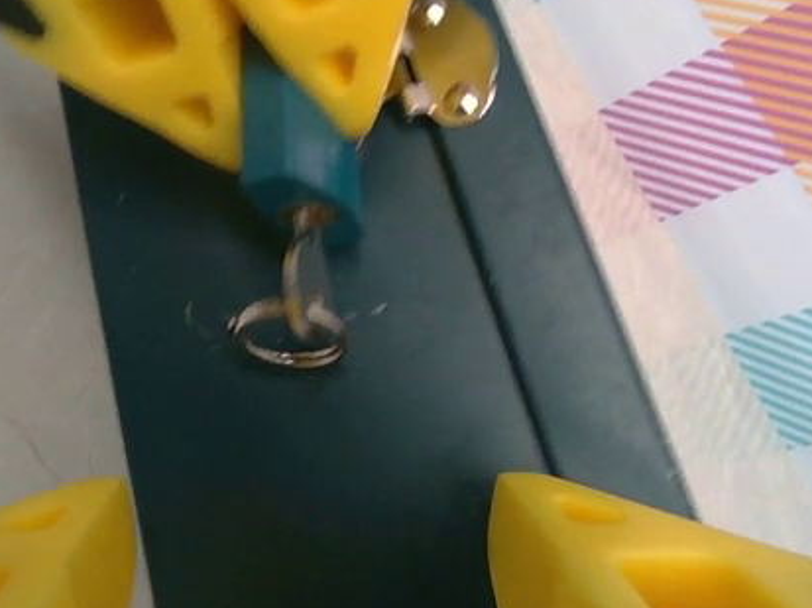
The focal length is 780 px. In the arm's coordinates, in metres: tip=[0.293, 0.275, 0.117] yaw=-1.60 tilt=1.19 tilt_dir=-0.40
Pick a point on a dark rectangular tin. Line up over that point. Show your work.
Dark rectangular tin: at (427, 343)
Going straight down, the gripper lands at: (233, 537)
Offset right in the image ~ 0.012 m
Offset up in the image ~ 0.023 m
Image right, in the arm's axes = (cos(yaw), sin(yaw)) = (cos(-1.60), sin(-1.60)) = (-0.029, -1.000)
Image up, in the arm's axes = (-sin(yaw), cos(yaw)) = (1.000, -0.029)
Move = offset right * image right + offset up * image up = 0.012 * (-0.029, -1.000) + 0.023 * (1.000, -0.029) = (0.023, -0.013) m
New position = tip + move = (0.293, 0.275) + (0.023, -0.013) = (0.316, 0.262) m
Length of the move = sqrt(0.023**2 + (-0.013)**2) = 0.026 m
Lined up before the move (within 0.02 m)? 0.026 >= 0.02, so no
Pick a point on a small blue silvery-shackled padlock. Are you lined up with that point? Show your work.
Small blue silvery-shackled padlock: at (305, 180)
Going straight down, the gripper lands at: (233, 537)
Offset right in the image ~ -0.015 m (as if seen from straight overhead; perspective puts the point's pixel right of the landing spot)
Offset up in the image ~ 0.034 m
Image right, in the arm's axes = (cos(yaw), sin(yaw)) = (cos(-1.60), sin(-1.60)) = (-0.029, -1.000)
Image up, in the arm's axes = (-sin(yaw), cos(yaw)) = (1.000, -0.029)
Move = offset right * image right + offset up * image up = -0.015 * (-0.029, -1.000) + 0.034 * (1.000, -0.029) = (0.034, 0.014) m
New position = tip + move = (0.293, 0.275) + (0.034, 0.014) = (0.327, 0.289) m
Length of the move = sqrt(0.034**2 + 0.014**2) = 0.037 m
Lined up (within 0.02 m)? 0.037 >= 0.02, so no
